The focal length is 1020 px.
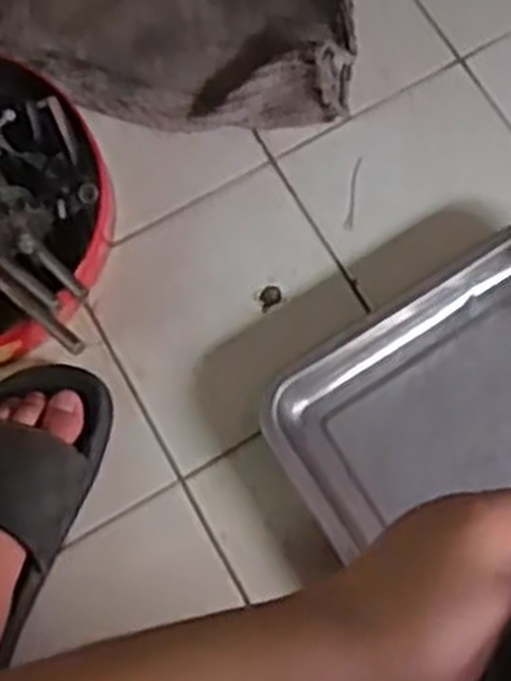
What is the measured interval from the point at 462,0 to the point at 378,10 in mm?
82

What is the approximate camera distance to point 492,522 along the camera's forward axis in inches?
11.07

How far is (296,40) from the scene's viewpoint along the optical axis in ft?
2.907

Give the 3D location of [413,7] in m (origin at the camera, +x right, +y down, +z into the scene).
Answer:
(0.144, -0.303, 0.891)

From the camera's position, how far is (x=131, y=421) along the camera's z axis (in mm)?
822

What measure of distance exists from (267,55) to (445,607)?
2.281ft

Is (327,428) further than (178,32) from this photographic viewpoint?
No

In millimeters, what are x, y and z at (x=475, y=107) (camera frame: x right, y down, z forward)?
(193, -203, 866)

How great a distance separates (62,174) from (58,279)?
10.5 cm

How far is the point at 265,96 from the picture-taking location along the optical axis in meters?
0.855

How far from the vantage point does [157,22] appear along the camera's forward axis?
0.903 metres

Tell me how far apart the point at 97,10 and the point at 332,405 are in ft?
1.380

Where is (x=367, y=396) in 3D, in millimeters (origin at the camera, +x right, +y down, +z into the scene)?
(89, 43, 819)

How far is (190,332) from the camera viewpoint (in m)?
0.843

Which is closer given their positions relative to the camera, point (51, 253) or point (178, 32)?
point (51, 253)

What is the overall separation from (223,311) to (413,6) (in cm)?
33.0

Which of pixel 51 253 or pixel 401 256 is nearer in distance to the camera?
pixel 51 253

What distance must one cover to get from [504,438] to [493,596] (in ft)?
1.867

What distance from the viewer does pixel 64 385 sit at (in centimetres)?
79.9

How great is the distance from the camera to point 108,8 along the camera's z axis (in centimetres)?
90.9

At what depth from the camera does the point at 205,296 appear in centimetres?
85.0
